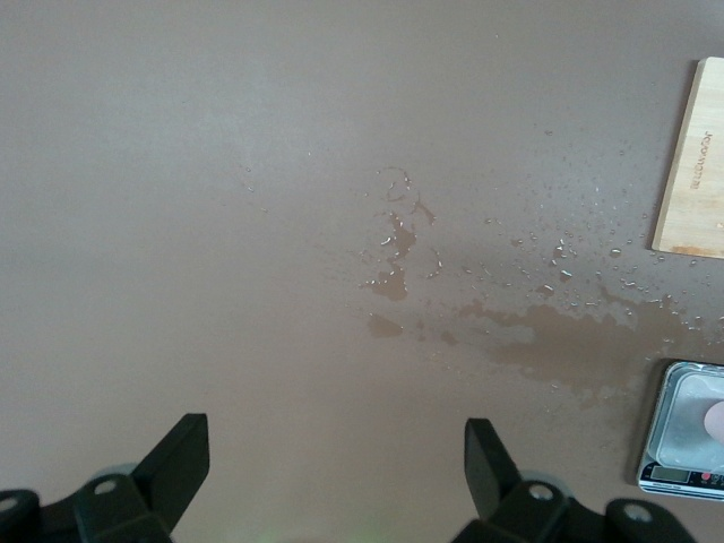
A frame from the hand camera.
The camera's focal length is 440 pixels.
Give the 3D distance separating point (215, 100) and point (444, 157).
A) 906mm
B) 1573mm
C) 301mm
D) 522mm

C)

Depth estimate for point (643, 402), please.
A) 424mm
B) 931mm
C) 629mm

C)

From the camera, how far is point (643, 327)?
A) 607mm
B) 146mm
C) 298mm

A)

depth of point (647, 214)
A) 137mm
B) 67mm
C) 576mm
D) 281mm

C)

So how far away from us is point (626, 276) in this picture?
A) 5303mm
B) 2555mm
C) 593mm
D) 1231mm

C)

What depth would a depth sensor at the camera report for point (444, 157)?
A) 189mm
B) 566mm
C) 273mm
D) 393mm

B)

